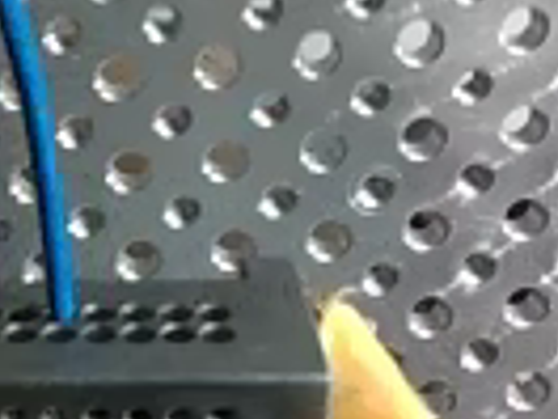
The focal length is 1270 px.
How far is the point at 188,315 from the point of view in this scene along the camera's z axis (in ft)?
0.408

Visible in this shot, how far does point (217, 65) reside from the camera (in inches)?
10.16

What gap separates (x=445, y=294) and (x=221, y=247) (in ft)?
0.158

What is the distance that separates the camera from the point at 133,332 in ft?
0.397

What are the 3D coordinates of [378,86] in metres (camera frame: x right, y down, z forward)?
(0.020, -0.025, 0.266)

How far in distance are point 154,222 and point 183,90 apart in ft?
0.095

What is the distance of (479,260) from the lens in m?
0.283

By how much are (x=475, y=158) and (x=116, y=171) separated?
0.074 m

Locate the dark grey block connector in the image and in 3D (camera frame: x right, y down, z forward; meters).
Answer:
[99, 361], at (-0.016, 0.014, 0.115)

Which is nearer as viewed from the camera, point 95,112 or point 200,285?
point 200,285

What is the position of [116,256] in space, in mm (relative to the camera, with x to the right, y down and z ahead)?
(-34, 10, 268)

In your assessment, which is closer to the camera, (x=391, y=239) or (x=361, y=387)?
(x=361, y=387)

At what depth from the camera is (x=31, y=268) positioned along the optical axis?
0.268m

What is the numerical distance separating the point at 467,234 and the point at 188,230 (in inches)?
2.29

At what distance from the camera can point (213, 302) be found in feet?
0.412

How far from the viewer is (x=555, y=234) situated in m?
0.279

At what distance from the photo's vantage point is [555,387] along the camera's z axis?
11.46 inches
